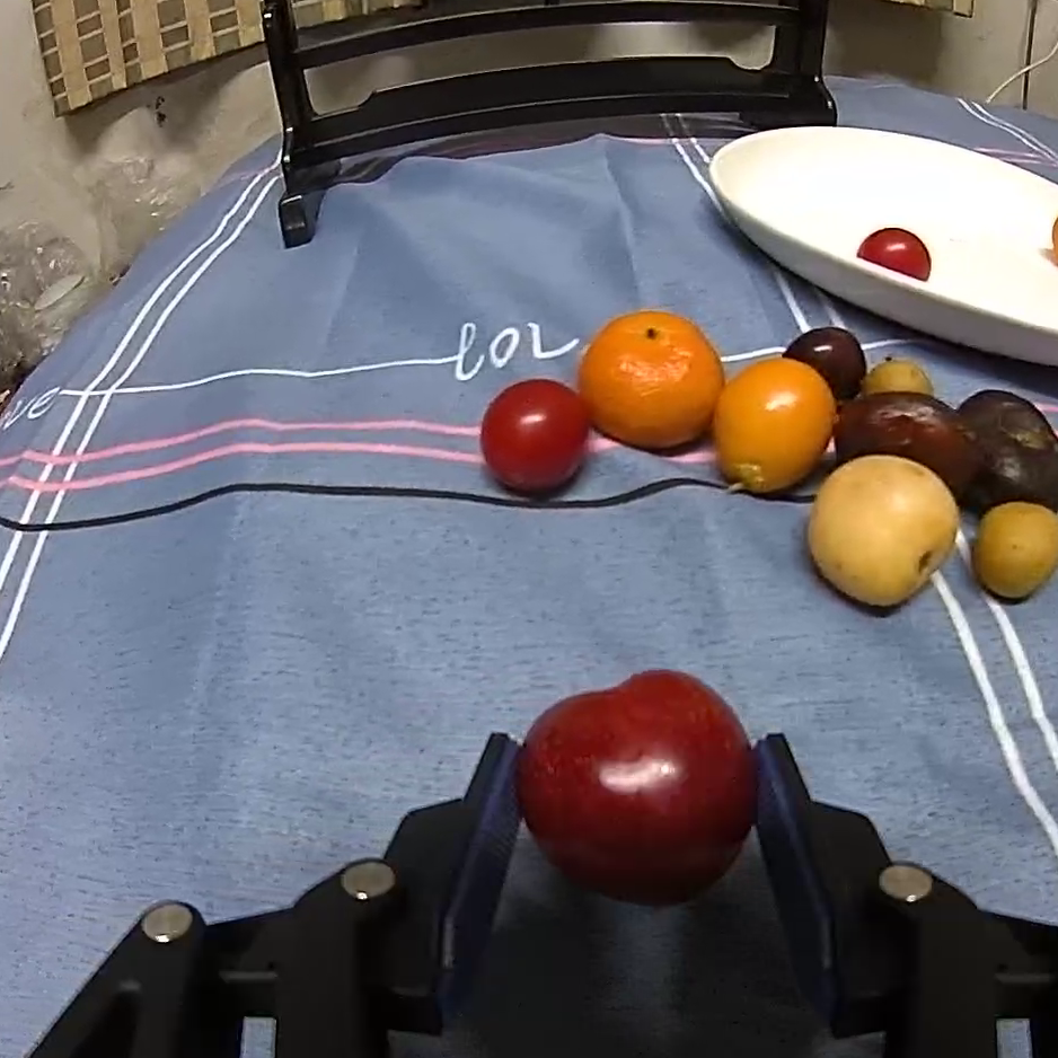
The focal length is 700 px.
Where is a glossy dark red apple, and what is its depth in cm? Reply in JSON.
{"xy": [636, 781], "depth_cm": 10.2}
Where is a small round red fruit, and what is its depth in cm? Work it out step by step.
Position in the image: (536, 424)
Edges: (535, 379), (535, 493)
Span in the image = 493 - 379 = 114 px
True span ≈ 3.3 cm
Distance from the camera = focal length · true span / span in the image = 700 · 3.3 / 114 = 20.3 cm
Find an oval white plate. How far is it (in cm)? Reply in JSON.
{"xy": [805, 190], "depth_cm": 33.2}
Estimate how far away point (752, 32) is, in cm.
83.2
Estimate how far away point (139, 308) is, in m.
0.27
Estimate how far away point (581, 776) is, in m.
0.10
